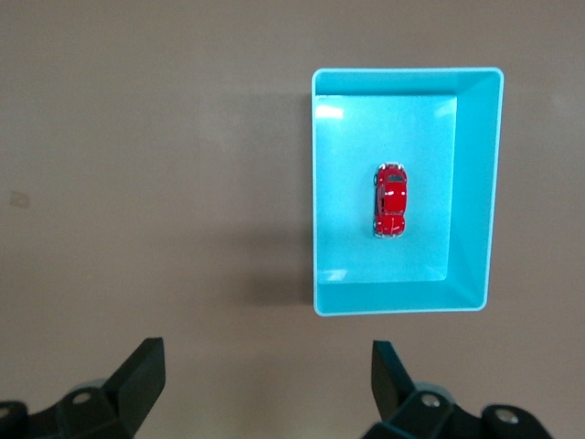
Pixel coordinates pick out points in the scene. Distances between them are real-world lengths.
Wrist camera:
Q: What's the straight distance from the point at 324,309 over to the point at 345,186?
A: Somewhere around 194 millimeters.
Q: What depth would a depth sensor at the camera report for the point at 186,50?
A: Looks like 517 millimeters.
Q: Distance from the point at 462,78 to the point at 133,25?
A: roughly 467 millimeters
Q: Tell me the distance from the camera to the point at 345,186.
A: The camera is 558 millimeters from the point at 345,186.
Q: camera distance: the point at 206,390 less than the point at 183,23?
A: No
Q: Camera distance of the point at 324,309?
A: I'd estimate 493 millimeters.
